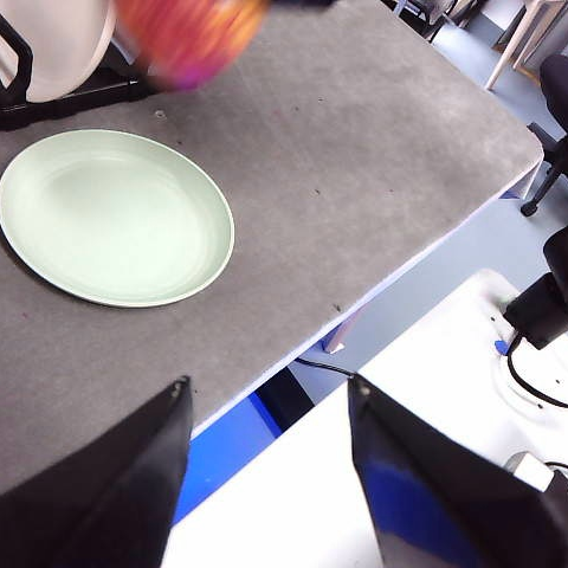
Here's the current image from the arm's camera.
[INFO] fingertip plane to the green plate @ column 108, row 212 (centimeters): 36.5
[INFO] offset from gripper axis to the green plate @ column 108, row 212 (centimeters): left by 14.7, then down by 3.8
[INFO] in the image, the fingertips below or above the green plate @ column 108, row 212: below
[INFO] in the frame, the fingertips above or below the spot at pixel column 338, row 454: above
